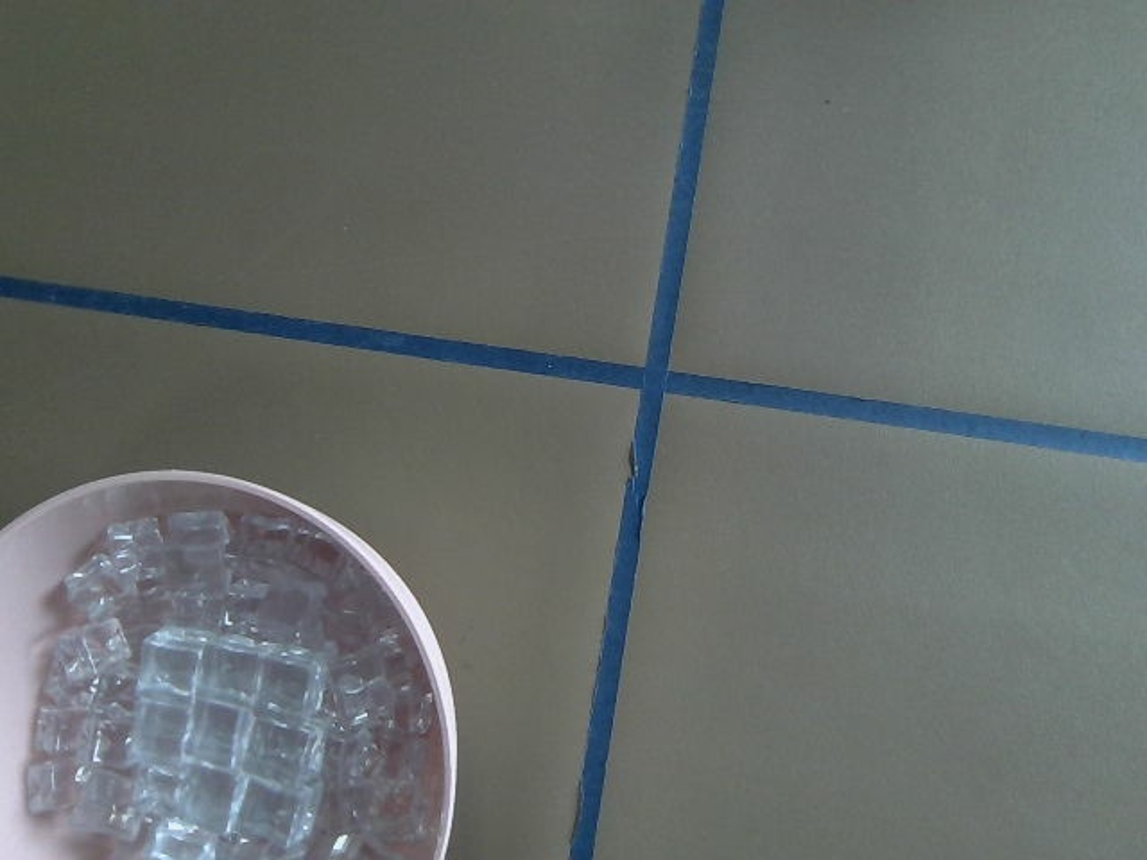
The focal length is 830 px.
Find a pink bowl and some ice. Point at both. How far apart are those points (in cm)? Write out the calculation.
Pink bowl: pixel (49, 538), depth: about 30.8 cm
Ice: pixel (54, 789), depth: about 33.1 cm
Difference across the image: about 10.5 cm
Depth difference = 33.1 - 30.8 = 2.3 cm
Total distance = sqrt(difference across the image^2 + depth difference^2) = sqrt(10.5^2 + 2.3^2) = 10.7 cm
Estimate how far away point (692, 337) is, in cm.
37.2
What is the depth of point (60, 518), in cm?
30.0
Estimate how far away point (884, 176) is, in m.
0.37
